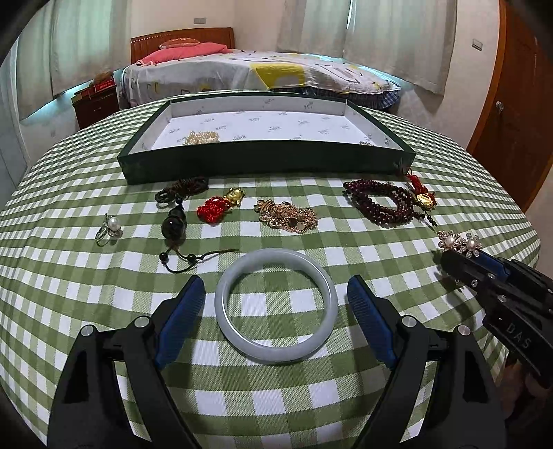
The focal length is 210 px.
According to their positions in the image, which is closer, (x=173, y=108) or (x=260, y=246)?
(x=260, y=246)

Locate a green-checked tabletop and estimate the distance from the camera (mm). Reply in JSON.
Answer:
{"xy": [346, 397], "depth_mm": 78}

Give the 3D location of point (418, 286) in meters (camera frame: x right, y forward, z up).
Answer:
(0.105, 0.127, -0.048)

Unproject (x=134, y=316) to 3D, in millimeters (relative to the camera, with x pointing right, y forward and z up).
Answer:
(-86, 98, -57)

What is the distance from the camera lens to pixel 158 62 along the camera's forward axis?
1.269m

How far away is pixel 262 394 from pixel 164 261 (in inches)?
4.02

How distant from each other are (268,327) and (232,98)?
13.79 inches

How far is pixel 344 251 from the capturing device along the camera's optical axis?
0.146 metres

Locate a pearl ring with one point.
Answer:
[111, 228]

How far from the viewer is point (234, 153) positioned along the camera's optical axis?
180 mm

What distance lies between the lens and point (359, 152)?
200mm

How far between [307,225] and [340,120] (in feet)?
0.911

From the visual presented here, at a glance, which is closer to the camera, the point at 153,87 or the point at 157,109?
the point at 157,109

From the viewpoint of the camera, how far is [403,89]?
4.045 feet

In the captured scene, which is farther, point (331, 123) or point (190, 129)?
point (331, 123)

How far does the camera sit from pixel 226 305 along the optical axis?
10.8cm

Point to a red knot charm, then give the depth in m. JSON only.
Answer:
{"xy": [216, 209], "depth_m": 0.154}

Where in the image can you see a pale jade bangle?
(275, 349)

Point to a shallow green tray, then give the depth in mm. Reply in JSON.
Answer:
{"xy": [263, 162], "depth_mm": 193}

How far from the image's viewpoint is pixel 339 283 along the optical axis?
129 millimetres

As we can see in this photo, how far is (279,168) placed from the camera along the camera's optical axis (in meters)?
0.201

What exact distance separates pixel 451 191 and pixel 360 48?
1747 millimetres
